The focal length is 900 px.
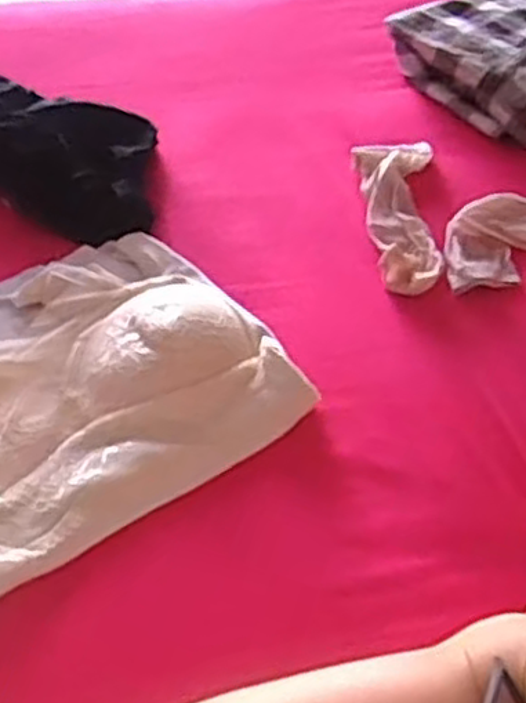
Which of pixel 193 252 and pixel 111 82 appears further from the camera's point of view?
pixel 111 82

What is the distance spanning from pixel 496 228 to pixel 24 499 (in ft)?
1.444

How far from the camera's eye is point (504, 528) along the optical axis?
61.5cm

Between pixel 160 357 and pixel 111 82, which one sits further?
pixel 111 82

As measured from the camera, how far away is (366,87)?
88.1cm

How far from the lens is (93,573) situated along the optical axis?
55.3 cm

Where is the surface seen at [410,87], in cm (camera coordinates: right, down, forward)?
(14.5, -26.0, 88.1)

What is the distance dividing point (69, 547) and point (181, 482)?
0.277ft

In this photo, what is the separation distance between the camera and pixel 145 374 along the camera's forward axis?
0.622 m

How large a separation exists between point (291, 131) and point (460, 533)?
408mm

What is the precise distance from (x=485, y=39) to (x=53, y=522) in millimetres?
622

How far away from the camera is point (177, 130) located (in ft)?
2.637

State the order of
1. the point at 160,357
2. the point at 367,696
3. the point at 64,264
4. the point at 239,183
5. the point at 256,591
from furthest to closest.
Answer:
the point at 239,183 > the point at 64,264 > the point at 160,357 > the point at 256,591 > the point at 367,696

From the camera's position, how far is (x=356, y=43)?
3.017 ft

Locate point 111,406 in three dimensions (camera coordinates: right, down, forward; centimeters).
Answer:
(-10.5, 3.8, 61.5)

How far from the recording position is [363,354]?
678 millimetres

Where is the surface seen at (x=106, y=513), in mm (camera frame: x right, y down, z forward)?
(-101, 104, 579)

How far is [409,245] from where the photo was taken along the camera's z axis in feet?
2.415

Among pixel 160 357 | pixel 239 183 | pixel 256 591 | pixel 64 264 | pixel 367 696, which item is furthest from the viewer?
pixel 239 183

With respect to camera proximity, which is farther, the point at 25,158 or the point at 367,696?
the point at 25,158

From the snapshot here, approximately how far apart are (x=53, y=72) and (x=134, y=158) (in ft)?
0.586

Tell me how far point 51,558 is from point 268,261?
30.2cm

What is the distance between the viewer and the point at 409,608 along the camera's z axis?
1.895ft
